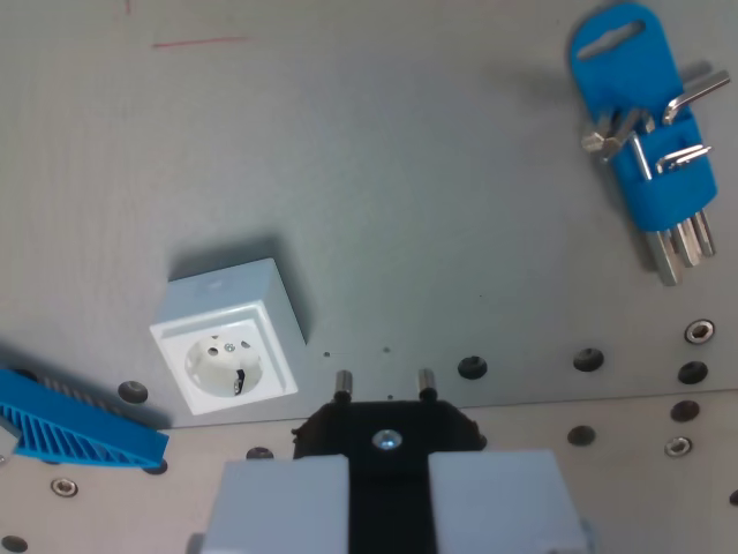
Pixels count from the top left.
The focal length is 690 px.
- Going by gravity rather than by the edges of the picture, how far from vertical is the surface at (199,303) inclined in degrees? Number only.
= 1
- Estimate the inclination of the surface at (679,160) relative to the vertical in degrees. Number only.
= 70
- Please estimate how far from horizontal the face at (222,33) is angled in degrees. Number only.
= 0
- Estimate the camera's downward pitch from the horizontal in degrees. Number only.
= 61
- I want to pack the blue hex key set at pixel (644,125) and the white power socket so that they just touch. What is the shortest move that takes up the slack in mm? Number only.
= 168
